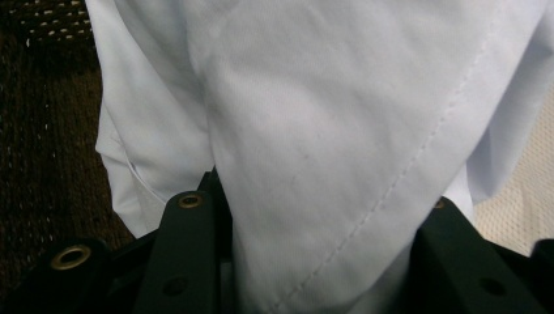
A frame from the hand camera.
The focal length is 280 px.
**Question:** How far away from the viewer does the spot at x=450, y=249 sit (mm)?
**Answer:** The spot at x=450, y=249 sits about 60 millimetres away.

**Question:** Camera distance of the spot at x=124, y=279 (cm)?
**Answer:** About 6.6 centimetres.

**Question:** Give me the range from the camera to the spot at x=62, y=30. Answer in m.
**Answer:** About 0.272 metres.

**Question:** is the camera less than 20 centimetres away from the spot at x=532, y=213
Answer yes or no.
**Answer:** No

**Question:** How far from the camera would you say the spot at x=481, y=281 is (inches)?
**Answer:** About 2.1 inches from the camera.

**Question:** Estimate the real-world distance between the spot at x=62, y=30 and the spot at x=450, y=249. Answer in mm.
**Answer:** Roughly 354 millimetres in a straight line.

